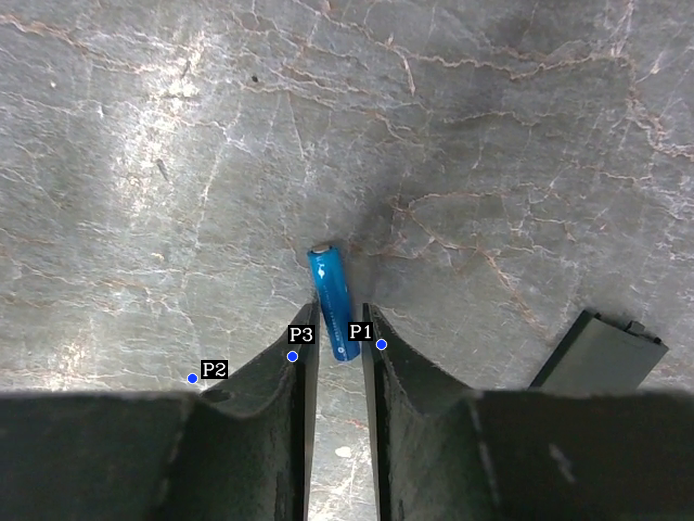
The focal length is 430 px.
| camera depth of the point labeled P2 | 16.5 centimetres |
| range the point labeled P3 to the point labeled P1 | 2.2 centimetres |
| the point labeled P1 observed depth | 10.5 centimetres |
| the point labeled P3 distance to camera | 9.7 centimetres |
